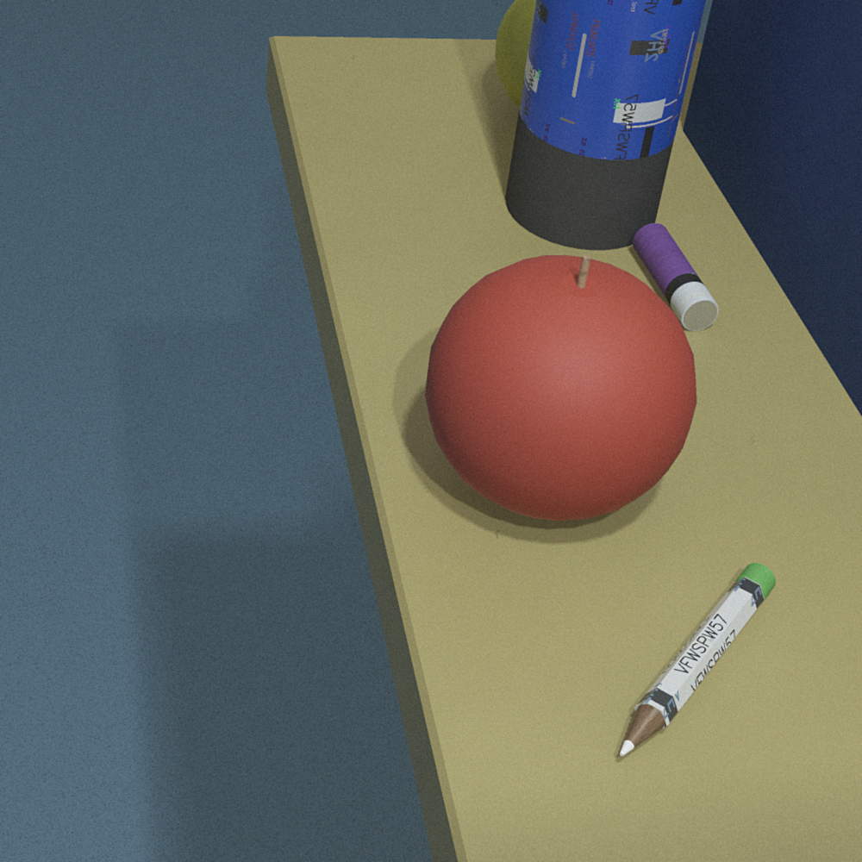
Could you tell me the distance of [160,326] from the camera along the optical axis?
2.026 metres

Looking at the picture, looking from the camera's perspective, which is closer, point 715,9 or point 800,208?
point 800,208

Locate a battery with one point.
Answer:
(675,277)

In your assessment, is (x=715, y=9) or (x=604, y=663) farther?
(x=715, y=9)

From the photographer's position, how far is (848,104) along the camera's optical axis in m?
0.596

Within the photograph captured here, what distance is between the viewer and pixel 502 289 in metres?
0.509

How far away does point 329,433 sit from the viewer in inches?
75.21

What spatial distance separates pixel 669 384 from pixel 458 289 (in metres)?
0.148

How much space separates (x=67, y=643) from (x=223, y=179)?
0.846 meters

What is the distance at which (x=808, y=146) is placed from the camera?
0.627 meters

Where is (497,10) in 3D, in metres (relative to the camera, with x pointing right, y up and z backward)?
(0.106, 0.669, -2.760)

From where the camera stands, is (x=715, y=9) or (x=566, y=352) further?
(x=715, y=9)

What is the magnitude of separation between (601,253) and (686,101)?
13.7 cm

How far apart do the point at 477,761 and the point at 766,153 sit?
11.84 inches

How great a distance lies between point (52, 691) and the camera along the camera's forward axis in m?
1.584

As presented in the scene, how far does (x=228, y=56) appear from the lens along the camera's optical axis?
8.355ft

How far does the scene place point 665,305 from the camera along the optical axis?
0.519 metres

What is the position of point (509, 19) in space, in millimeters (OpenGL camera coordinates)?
(32, 168, -707)
